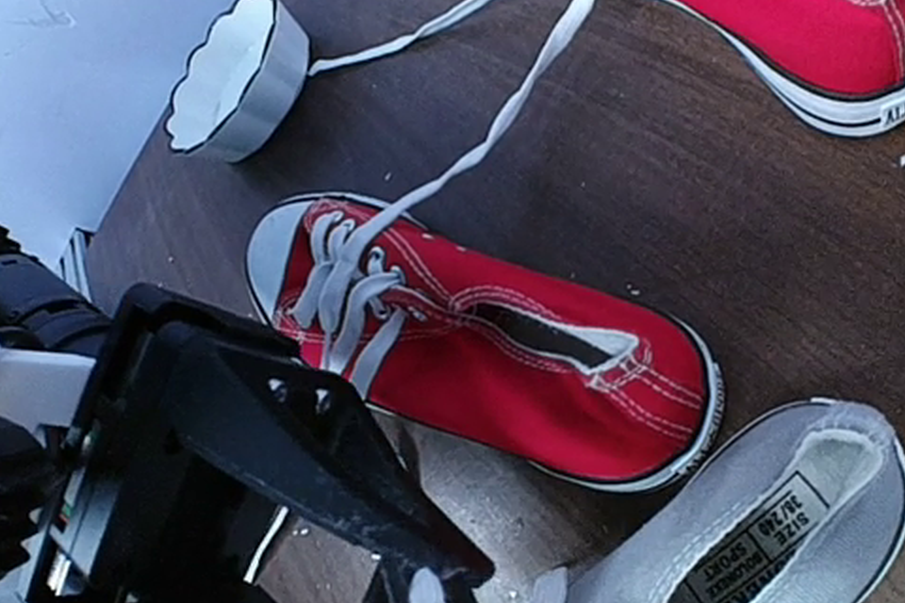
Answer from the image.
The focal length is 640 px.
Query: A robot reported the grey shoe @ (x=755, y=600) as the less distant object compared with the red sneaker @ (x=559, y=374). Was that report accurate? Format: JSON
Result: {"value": "yes"}
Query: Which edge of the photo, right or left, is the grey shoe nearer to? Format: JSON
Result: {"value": "right"}
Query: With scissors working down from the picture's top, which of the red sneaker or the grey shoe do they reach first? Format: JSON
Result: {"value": "the red sneaker"}
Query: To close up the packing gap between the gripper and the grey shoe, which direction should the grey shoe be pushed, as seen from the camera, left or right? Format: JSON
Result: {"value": "left"}
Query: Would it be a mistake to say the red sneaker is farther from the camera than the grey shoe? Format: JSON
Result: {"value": "no"}
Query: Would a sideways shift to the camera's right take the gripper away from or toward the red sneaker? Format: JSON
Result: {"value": "toward"}
